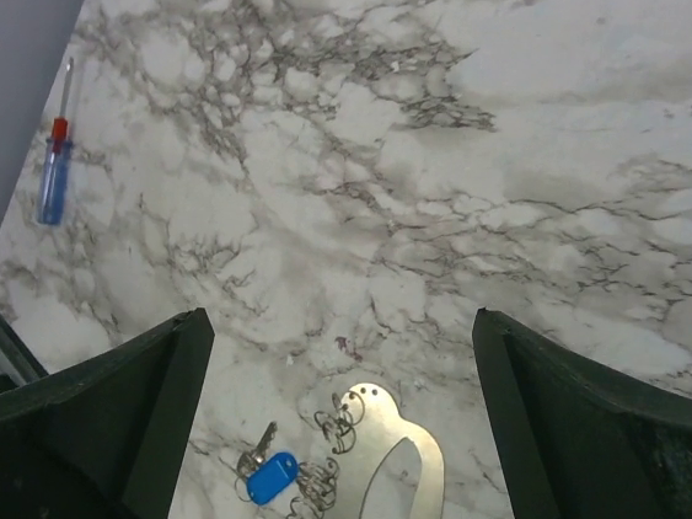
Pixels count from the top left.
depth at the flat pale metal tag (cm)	30
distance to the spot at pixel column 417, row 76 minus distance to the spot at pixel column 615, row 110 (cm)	7
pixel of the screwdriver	column 53, row 164
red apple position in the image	No red apple in view
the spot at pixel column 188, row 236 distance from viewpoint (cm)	43
